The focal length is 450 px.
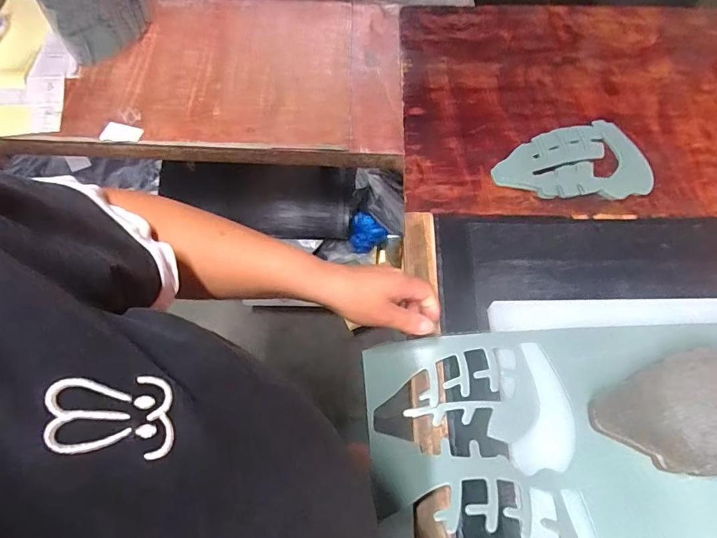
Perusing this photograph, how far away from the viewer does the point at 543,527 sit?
0.363 meters

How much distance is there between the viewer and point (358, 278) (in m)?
0.394

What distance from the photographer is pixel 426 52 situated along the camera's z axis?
0.690 meters

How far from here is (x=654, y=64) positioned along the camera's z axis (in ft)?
2.202

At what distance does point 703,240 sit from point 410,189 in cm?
35.3

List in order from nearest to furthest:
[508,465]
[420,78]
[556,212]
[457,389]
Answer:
1. [508,465]
2. [457,389]
3. [556,212]
4. [420,78]

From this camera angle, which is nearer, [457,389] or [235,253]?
[235,253]

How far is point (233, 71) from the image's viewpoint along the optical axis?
953 mm

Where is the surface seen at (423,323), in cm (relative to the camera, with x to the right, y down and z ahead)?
(6.0, 5.1, 41.6)

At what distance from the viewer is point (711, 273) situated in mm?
510

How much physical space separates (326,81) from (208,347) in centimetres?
85.1

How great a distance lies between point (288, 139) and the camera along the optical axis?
87.4 cm

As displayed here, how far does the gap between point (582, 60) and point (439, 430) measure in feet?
1.954

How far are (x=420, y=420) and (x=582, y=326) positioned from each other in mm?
194

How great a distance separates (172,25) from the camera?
1.009 metres

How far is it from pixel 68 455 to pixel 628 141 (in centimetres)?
66.9

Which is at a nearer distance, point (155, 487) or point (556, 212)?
point (155, 487)

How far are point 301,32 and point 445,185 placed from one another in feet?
2.168

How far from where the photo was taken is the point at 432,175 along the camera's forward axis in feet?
1.923

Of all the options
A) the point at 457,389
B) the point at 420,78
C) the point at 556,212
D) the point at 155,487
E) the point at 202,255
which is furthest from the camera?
the point at 420,78

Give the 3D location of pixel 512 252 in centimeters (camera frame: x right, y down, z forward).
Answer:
(18.0, -1.9, 52.6)

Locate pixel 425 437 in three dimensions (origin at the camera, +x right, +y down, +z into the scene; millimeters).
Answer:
(62, 155, 415)

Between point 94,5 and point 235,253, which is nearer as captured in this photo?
point 235,253
